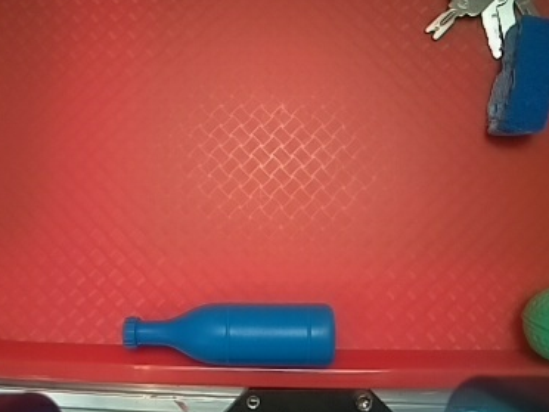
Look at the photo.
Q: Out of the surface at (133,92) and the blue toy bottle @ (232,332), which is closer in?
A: The blue toy bottle @ (232,332), it seems.
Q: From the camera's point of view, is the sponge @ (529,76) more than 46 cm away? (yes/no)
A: no
